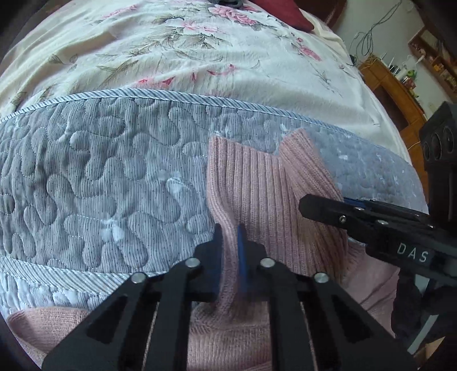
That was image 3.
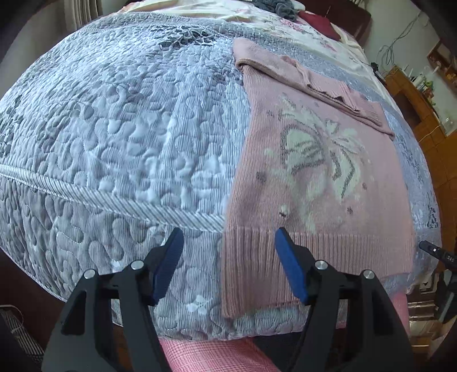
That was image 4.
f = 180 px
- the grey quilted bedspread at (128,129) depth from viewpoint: 162 millimeters
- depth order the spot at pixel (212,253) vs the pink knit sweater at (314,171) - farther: the pink knit sweater at (314,171)
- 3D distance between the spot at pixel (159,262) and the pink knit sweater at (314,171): 201 millimeters
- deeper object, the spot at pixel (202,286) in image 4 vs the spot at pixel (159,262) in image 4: the spot at pixel (202,286) in image 4
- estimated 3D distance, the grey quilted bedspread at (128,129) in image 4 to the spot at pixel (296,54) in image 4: 605 millimeters
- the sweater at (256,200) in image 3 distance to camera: 140 millimeters
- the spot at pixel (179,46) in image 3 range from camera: 191 millimeters
